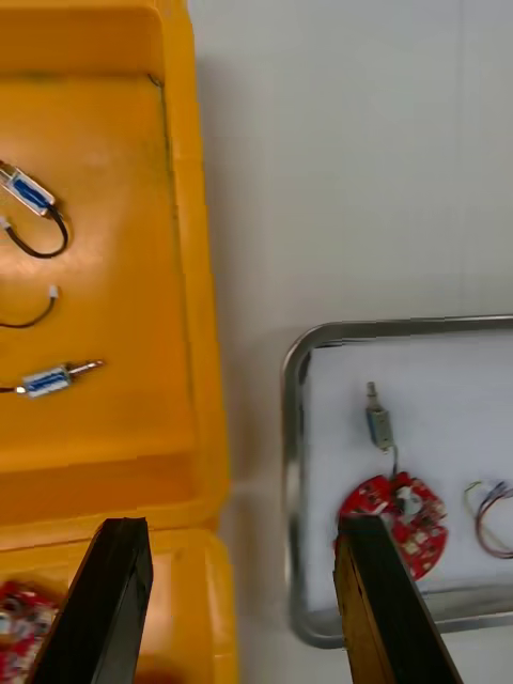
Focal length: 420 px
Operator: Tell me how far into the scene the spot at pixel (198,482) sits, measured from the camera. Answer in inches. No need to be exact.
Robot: Around 10 inches.
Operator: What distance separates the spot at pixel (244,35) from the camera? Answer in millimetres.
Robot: I'd estimate 289 millimetres.
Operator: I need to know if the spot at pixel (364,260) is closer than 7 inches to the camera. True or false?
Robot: false
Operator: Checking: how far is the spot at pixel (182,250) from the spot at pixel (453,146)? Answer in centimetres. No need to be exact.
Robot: I'd say 23 centimetres.
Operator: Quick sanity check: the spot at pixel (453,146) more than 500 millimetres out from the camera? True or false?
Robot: false
